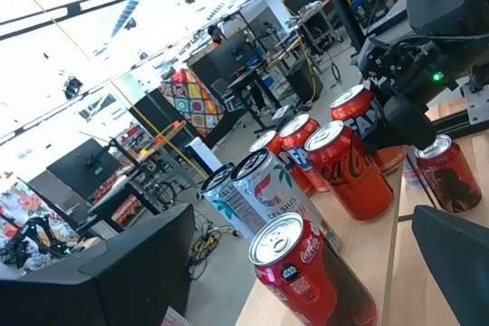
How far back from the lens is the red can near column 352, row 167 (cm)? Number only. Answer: 33.5
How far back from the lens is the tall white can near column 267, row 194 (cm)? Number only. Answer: 31.1
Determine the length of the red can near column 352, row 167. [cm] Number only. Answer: 12.9
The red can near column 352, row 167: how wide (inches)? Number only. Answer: 2.3
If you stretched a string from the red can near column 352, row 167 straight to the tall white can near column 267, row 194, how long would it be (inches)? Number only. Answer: 4.1
